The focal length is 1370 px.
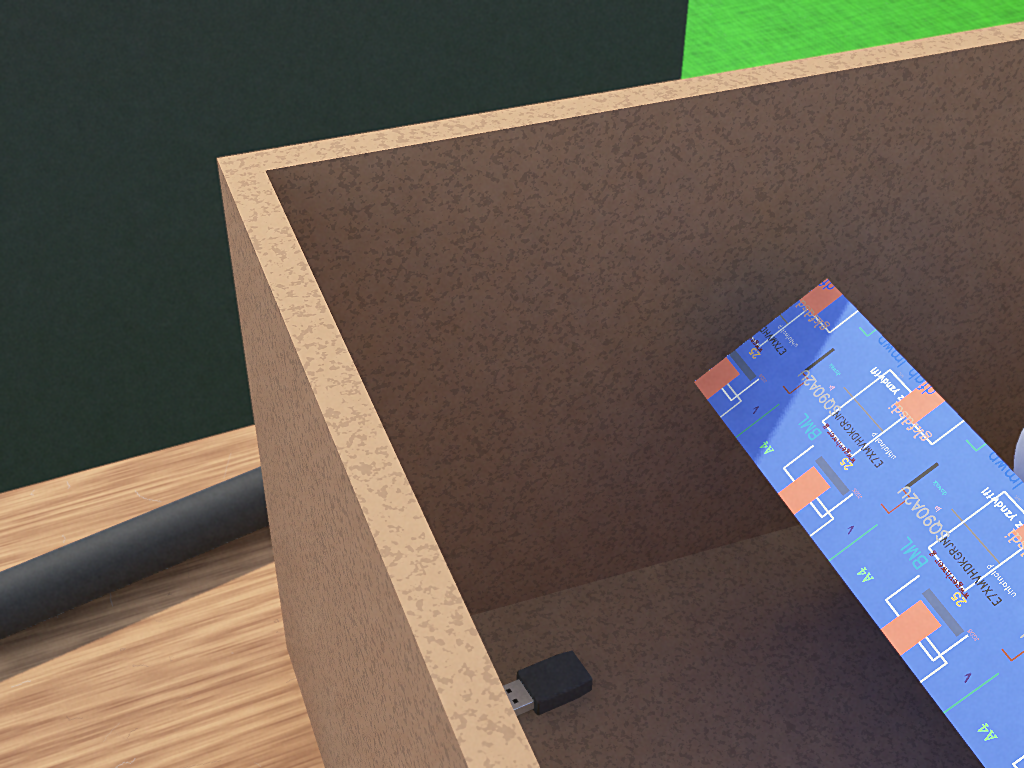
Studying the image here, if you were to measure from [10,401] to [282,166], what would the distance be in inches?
26.81

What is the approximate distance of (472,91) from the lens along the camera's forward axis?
1018mm

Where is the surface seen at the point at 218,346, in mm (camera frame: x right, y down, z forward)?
(-226, -29, 1057)

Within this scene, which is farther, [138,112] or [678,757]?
[138,112]

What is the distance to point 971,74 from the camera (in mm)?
474

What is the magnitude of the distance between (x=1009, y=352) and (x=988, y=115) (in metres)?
0.125

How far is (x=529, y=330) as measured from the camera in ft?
1.551

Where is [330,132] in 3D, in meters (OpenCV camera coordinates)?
(-0.130, -0.181, 0.988)

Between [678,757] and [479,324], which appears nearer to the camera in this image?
[479,324]

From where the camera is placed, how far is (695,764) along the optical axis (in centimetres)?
49.9

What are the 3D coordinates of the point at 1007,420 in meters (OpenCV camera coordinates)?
(0.218, 0.016, 0.604)

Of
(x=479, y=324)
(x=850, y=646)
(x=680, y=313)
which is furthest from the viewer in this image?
(x=850, y=646)

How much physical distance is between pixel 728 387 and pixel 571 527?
11.5 centimetres

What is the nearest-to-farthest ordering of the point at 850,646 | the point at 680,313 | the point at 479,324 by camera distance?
the point at 479,324 < the point at 680,313 < the point at 850,646

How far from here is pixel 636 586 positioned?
22.30 inches

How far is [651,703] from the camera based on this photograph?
1.707 ft

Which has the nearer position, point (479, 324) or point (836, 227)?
point (479, 324)

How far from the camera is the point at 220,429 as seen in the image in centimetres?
110.5

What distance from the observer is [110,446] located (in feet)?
3.508

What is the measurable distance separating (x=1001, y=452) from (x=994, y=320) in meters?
0.084

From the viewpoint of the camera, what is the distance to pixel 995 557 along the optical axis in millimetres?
373

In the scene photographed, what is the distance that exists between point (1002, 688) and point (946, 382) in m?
0.239

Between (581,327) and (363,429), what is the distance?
0.182m
